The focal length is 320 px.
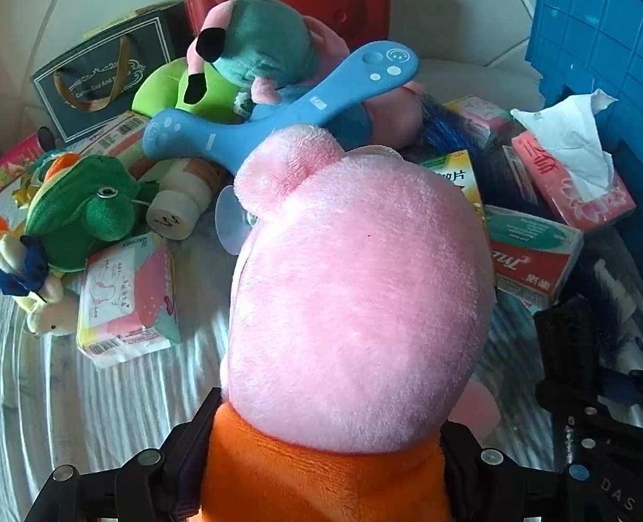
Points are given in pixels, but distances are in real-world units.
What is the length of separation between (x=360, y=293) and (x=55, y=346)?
29.4 cm

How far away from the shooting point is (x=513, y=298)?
223 millimetres

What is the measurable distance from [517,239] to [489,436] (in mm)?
138

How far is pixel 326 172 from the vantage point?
8.5 cm

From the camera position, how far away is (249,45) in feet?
0.66

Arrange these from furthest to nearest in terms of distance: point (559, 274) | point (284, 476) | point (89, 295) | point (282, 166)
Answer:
1. point (89, 295)
2. point (559, 274)
3. point (282, 166)
4. point (284, 476)

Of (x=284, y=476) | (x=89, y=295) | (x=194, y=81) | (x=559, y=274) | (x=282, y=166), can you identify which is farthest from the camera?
(x=194, y=81)

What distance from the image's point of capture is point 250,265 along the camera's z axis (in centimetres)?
8.6

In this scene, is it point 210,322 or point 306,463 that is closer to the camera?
point 306,463

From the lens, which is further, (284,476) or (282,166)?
(282,166)

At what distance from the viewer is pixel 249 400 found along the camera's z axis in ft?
0.26

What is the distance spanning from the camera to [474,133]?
0.32m

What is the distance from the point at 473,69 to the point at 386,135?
47.4 centimetres

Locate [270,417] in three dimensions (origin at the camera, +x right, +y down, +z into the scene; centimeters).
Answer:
(-1.3, 4.0, 7.4)

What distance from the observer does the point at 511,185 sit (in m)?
0.27

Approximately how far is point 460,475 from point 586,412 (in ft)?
0.39

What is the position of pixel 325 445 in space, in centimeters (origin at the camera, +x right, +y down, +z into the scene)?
(0.1, 4.4, 6.8)

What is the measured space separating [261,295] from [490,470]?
77 mm

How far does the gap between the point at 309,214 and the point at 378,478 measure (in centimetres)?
6.8

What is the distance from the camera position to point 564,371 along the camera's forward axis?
0.463ft

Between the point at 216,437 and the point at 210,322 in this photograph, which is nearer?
the point at 216,437

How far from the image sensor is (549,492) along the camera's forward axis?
0.05 meters

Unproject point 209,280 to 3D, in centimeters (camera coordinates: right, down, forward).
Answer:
(-8.7, 1.3, 24.0)
